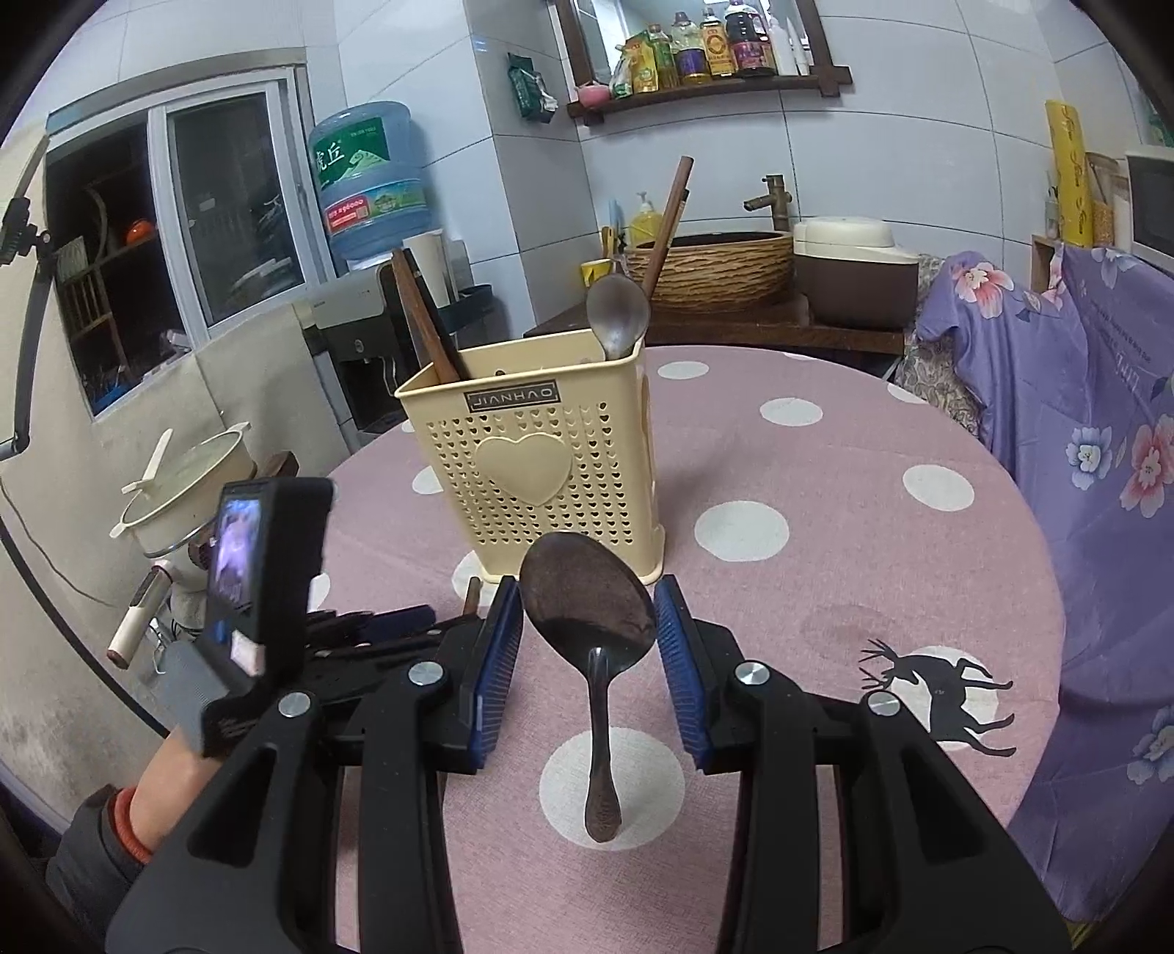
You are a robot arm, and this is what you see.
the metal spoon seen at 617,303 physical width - 0.034 m.
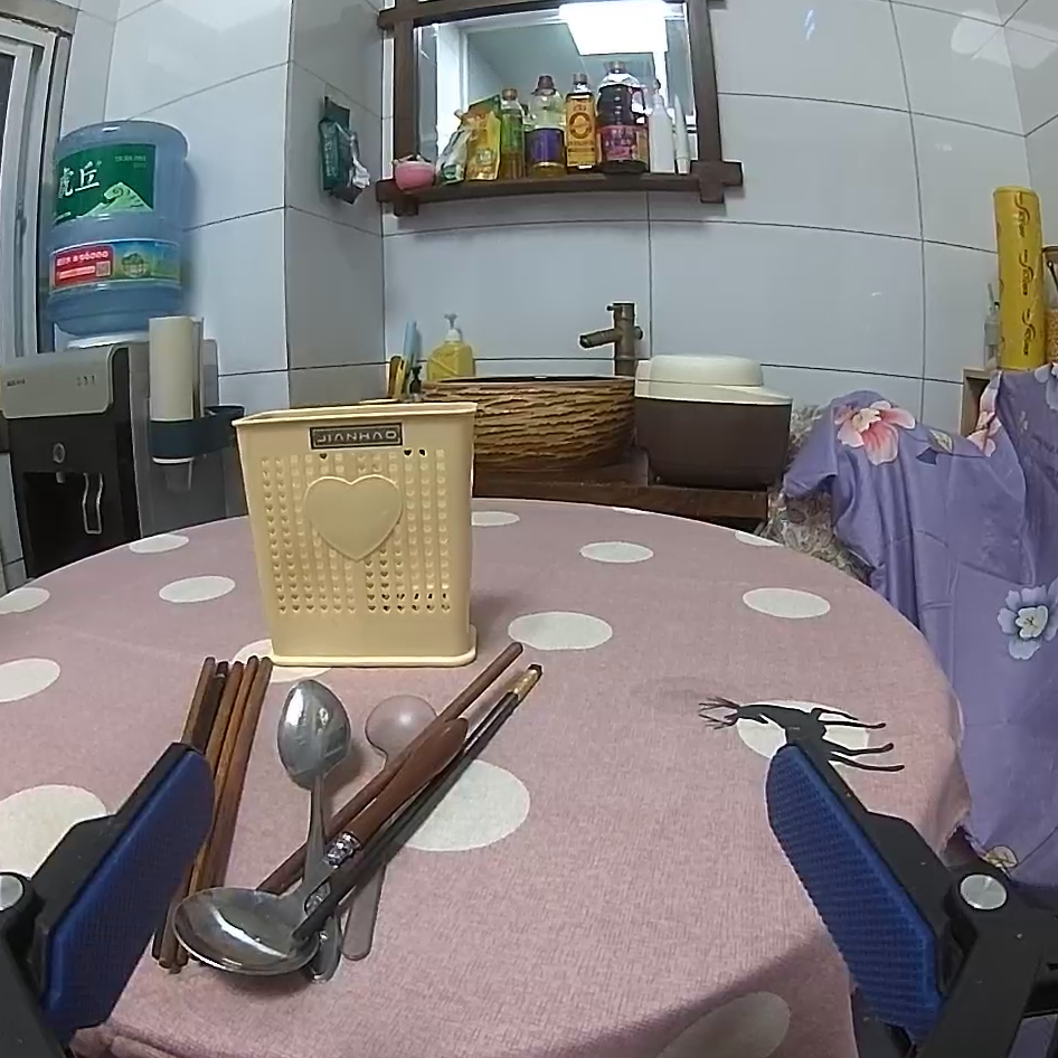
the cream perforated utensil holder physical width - 0.132 m.
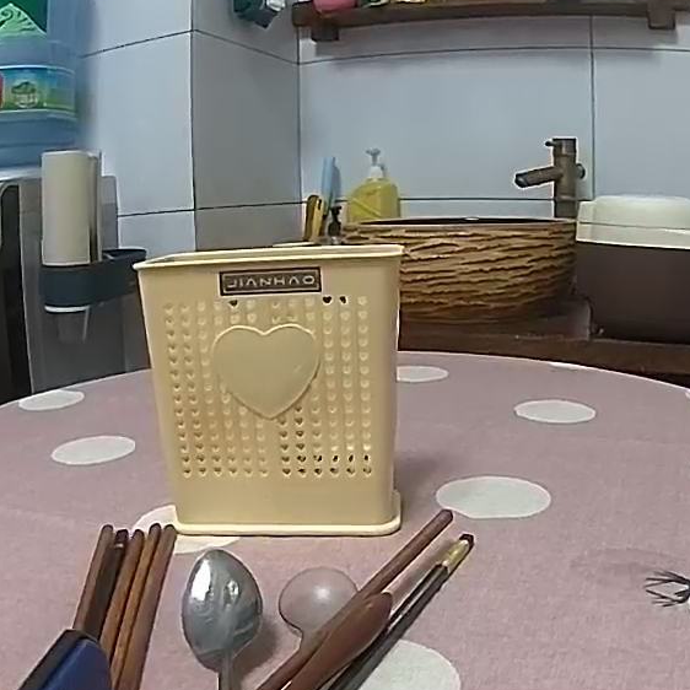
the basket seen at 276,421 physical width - 0.131 m.
